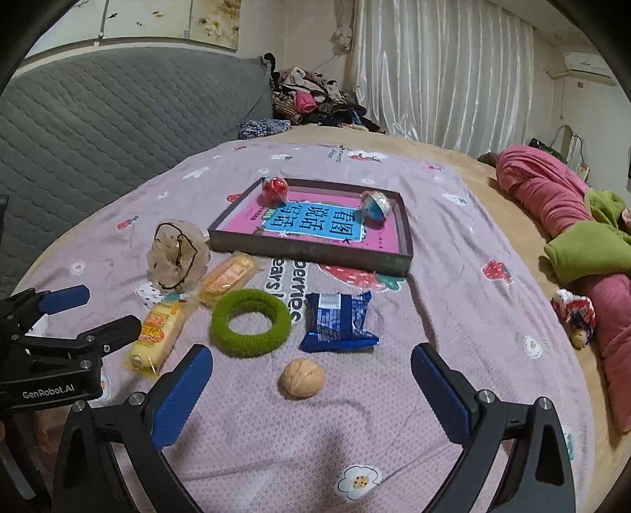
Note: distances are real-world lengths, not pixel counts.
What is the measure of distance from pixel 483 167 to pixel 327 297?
1477 mm

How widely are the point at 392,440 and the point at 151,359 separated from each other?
217mm

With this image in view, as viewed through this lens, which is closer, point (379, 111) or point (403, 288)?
point (403, 288)

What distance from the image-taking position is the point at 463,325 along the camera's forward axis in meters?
0.238

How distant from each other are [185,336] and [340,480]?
19.7cm

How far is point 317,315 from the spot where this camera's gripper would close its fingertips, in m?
0.098

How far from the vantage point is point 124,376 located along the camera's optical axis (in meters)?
0.169

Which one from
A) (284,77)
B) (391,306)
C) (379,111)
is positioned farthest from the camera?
(379,111)

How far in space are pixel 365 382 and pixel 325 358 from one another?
43 mm

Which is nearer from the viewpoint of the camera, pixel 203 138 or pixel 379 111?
pixel 203 138

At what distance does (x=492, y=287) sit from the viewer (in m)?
0.290

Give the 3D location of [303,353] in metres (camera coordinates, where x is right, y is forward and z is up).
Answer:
(-0.009, 0.218, -0.072)

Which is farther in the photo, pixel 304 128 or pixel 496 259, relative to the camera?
pixel 304 128

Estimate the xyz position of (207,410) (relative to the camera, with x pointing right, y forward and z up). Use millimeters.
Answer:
(-87, 162, -110)

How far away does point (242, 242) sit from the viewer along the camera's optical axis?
0.341 meters

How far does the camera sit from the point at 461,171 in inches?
32.90

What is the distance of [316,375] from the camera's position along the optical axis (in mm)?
177

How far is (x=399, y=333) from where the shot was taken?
232mm

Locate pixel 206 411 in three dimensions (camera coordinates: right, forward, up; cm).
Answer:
(-8.7, 16.1, -11.0)

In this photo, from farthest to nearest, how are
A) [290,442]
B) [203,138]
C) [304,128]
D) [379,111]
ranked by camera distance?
[379,111] → [304,128] → [203,138] → [290,442]

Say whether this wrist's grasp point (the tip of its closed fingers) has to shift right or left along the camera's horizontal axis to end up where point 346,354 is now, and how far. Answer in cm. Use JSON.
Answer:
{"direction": "right", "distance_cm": 2.9}

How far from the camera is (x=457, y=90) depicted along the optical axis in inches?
64.86

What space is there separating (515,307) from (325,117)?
73.90 inches

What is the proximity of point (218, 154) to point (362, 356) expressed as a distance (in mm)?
841

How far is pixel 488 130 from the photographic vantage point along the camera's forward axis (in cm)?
183.4

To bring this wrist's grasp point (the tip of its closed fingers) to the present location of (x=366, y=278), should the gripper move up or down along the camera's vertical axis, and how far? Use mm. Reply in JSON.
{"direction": "up", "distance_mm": 34}

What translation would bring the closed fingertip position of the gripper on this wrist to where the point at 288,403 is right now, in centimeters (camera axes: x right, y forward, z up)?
(-2.1, 4.4, -6.5)
